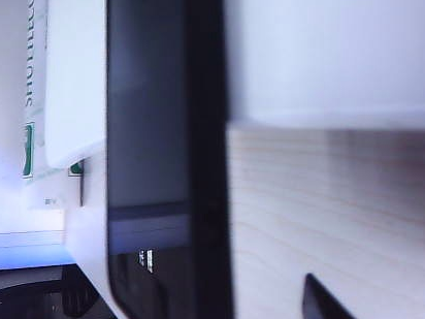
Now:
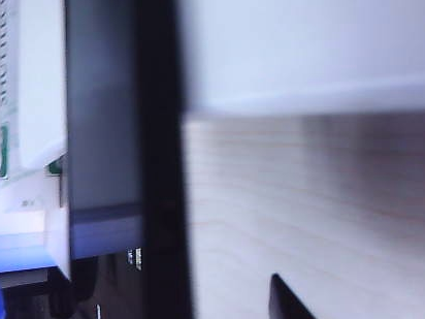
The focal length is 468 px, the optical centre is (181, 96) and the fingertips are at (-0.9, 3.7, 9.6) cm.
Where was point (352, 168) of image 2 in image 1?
[377, 177]
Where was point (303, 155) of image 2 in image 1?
[329, 164]
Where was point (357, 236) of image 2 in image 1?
[382, 242]
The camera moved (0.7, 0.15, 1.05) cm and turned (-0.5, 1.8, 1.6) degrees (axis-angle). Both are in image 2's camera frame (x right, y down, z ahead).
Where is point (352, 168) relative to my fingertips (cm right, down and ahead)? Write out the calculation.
Same point in image 1: (377, 177)
Lens distortion: small
Without the rotation = (377, 177) rotated by (0.5, -1.8, -1.6) degrees = (362, 167)
Parallax in x = 362 − 352 = 10 px
Pixels from centre = 362 − 181 = 181 px
Depth = (focal length × move right − pixels from centre × move ahead) / parallax = (468 × 0.7 − 181 × 1.05) / 10 = (327.6 − 190.05) / 10 = 137.55 / 10 = 13.8 cm
Right of the camera = (x − centre x) × depth / focal length = (352 − 181) × 13.8 / 468 = 5.0 cm
Down from the camera = (y − centre y) × depth / focal length = (168 − 96) × 13.8 / 468 = 2.1 cm
From the fingertips = (right, down, depth) − fingertips = (5.0, 2.1, 13.8) − (-0.9, 3.7, 9.6) = (5.9, -1.6, 4.2) cm
Between the fingers? no
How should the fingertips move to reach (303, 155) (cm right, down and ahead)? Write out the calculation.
Same point in image 1: (329, 164)
Lens distortion: small
Without the rotation = (329, 164) rotated by (0.5, -1.8, -1.6) degrees = (315, 155)
Parallax in x = 315 − 303 = 12 px
Pixels from centre = 315 − 181 = 134 px
Depth = (focal length × move right − pixels from centre × move ahead) / parallax = (468 × 0.7 − 134 × 1.05) / 12 = (327.6 − 140.7) / 12 = 186.9 / 12 = 15.6 cm
Right of the camera = (x − centre x) × depth / focal length = (303 − 181) × 15.6 / 468 = 4.1 cm
Down from the camera = (y − centre y) × depth / focal length = (155 − 96) × 15.6 / 468 = 2.0 cm
From the fingertips = (right, down, depth) − fingertips = (4.1, 2.0, 15.6) − (-0.9, 3.7, 9.6) = (5.0, -1.7, 6.0) cm
Between the fingers? no
